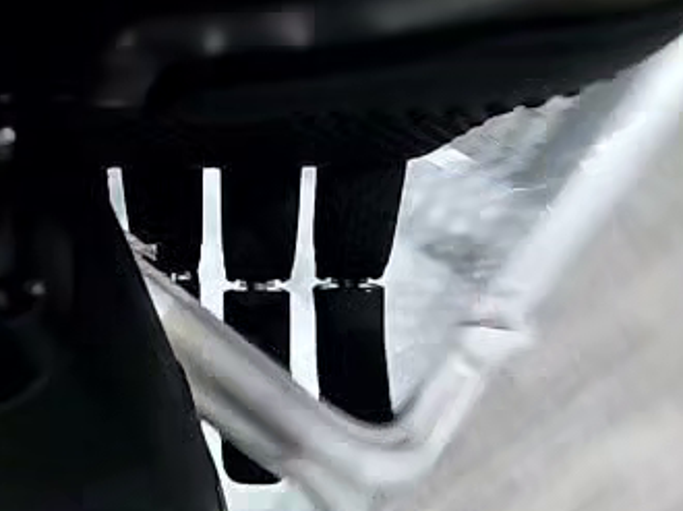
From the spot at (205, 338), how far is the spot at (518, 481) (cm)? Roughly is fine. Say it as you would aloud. sixty centimetres
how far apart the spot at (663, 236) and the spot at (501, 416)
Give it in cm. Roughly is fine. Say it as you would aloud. twenty-four centimetres
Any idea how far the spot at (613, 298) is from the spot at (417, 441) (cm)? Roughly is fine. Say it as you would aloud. sixty-one centimetres
